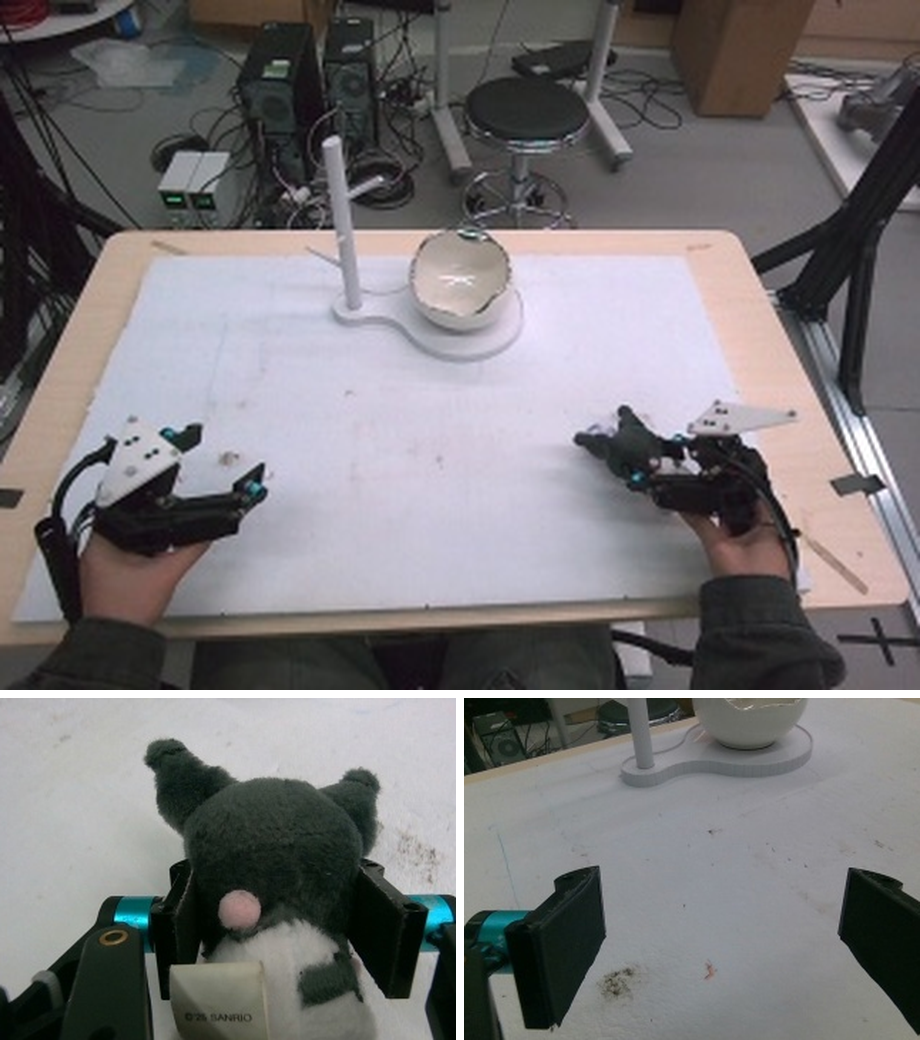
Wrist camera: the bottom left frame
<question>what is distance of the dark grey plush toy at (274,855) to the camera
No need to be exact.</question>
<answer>71 mm</answer>
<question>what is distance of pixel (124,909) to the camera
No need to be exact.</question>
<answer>80 mm</answer>
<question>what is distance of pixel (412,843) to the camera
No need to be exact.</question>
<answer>151 mm</answer>
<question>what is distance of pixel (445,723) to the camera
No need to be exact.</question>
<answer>197 mm</answer>
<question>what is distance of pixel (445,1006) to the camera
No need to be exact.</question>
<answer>64 mm</answer>
